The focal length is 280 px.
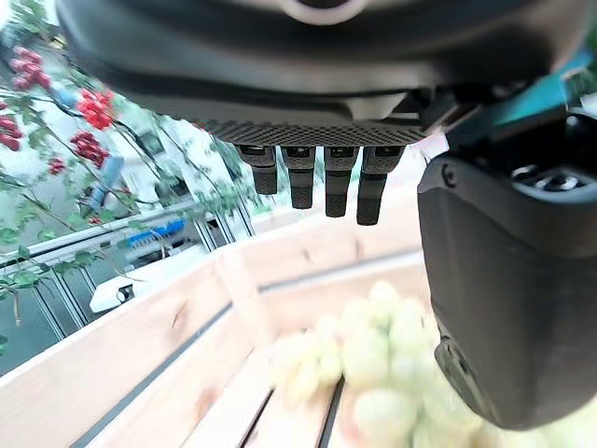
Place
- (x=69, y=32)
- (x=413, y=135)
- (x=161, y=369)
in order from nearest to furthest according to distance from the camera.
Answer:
(x=69, y=32)
(x=413, y=135)
(x=161, y=369)

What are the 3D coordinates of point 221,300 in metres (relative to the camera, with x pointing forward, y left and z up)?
(0.324, 0.106, -0.077)

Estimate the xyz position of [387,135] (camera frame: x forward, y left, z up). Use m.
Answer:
(0.067, -0.017, 0.023)

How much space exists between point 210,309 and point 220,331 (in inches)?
1.06

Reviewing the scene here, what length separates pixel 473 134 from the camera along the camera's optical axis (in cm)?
5.4

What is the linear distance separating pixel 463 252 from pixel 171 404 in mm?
275

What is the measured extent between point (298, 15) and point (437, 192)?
4.4cm

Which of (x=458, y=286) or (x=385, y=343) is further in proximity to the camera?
(x=385, y=343)

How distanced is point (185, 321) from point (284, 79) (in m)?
0.285

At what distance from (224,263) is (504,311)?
1.023 ft

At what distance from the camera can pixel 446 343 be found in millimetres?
85

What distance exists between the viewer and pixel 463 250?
0.062 metres

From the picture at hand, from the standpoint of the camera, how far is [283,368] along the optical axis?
225 mm

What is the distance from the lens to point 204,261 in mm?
321

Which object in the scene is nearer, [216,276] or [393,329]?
[393,329]

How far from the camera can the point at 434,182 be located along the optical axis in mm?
64

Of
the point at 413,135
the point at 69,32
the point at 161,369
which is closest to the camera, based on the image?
the point at 69,32

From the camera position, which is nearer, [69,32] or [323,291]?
[69,32]

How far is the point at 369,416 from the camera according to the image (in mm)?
157

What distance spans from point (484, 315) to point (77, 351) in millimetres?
255

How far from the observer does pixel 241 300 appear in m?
0.338

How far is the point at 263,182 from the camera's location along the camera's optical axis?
0.517ft

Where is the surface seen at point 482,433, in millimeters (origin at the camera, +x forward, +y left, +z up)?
(138, -82, -98)
